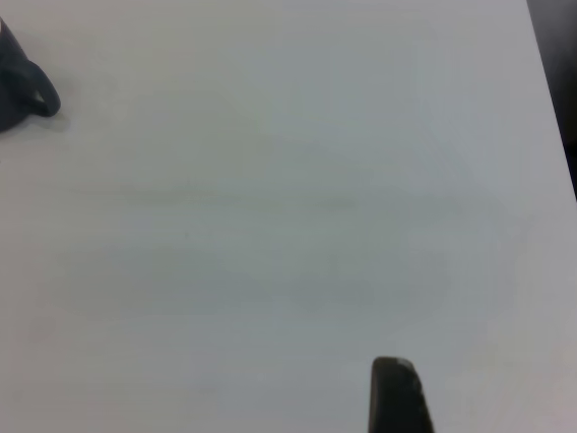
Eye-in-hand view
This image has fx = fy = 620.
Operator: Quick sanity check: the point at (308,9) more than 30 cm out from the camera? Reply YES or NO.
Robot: YES
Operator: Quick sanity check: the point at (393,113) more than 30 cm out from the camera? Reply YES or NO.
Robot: YES
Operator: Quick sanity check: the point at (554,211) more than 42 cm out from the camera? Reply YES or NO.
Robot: YES
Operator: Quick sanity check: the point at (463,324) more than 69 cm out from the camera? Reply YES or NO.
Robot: NO
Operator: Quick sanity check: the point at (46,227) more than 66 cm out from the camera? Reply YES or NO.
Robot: NO
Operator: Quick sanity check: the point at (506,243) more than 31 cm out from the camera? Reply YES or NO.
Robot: YES
